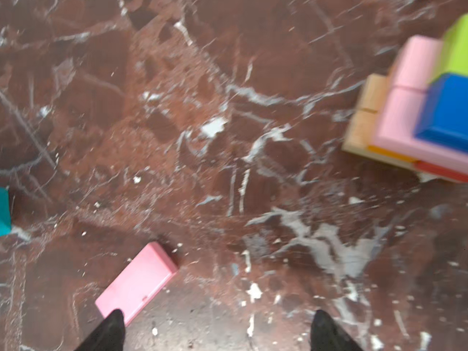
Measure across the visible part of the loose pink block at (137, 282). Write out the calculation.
Physical size ≈ 3.1 cm
Edges: (123, 269), (153, 297)
Size in the image = √((153 − 123)² + (297 − 269)²) = 41 px
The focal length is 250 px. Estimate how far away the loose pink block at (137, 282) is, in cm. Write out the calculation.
Distance from the camera = focal length × physical size / size in the image = 250 × 3.1 / 41 = 18.9 cm
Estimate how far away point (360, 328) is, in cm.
16.3
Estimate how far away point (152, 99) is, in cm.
22.1
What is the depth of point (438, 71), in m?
0.13
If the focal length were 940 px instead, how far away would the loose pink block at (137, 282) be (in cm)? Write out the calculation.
Distance from the camera = focal length × physical size / size in the image = 940 × 3.1 / 41 = 71.1 cm
